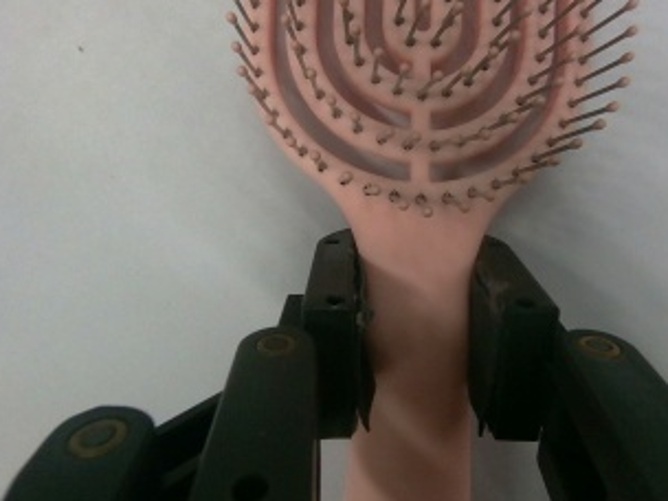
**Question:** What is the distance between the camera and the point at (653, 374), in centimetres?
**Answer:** 6.1 cm.

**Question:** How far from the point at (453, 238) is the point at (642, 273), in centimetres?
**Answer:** Approximately 5.7 cm.

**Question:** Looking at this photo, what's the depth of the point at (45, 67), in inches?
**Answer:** Roughly 4.2 in.

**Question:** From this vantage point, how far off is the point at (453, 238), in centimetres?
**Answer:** It's roughly 7.8 cm from the lens.

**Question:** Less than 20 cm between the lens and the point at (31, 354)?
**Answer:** Yes

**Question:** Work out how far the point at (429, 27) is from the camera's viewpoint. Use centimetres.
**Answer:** 7.4 cm from the camera.

